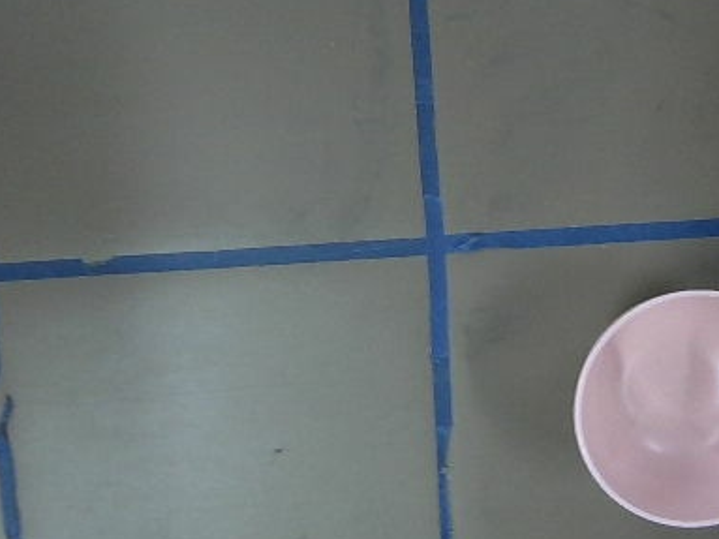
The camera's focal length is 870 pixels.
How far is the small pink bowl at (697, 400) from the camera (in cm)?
45.4
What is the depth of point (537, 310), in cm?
48.0
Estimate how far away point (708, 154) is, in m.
0.470
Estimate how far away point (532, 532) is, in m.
0.494
